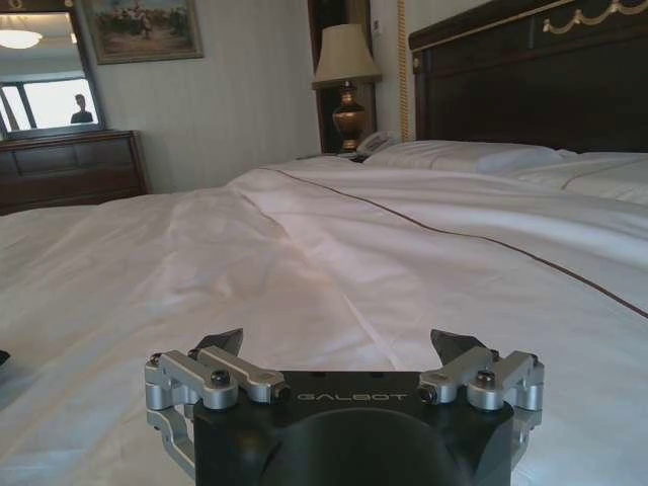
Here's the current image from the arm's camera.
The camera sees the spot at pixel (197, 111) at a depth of 339.5 centimeters.
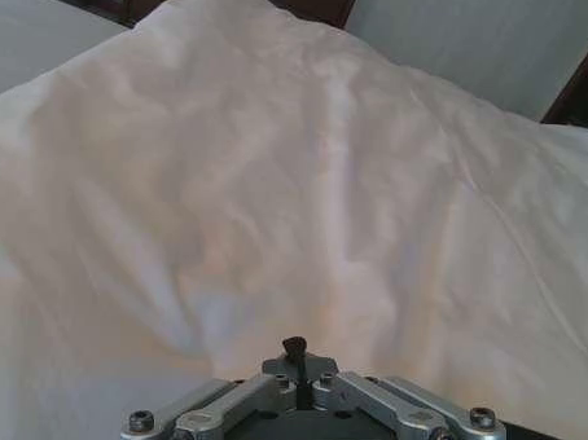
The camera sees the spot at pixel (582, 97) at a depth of 338.5 centimeters.
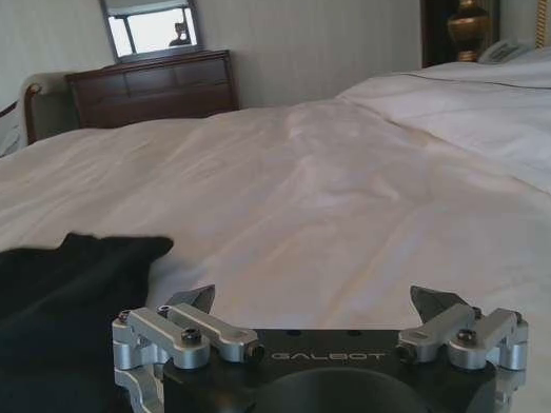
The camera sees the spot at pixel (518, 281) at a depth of 30.7 centimeters.
